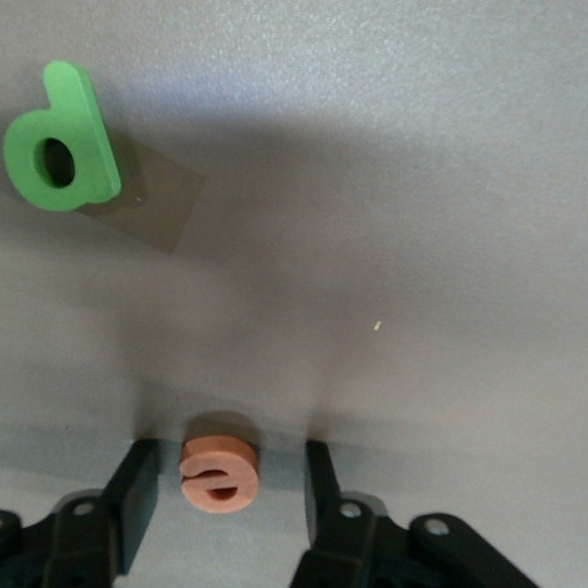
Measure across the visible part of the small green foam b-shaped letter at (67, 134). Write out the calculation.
Physical size ≈ 2.5 cm
Edge pixels: (4, 154), (103, 124)
Size in the image = √((103 - 4)² + (154 - 124)²) = 103 px
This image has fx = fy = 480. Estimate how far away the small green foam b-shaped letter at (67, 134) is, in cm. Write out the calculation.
Distance = focal length · physical size / size in the image = 480 · 2.5 / 103 = 11.7 cm
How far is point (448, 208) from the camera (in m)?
0.125
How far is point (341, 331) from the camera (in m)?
0.138
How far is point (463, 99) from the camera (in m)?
0.115
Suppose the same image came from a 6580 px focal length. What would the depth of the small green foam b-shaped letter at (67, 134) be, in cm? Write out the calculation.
Distance = focal length · physical size / size in the image = 6580 · 2.5 / 103 = 159.7 cm
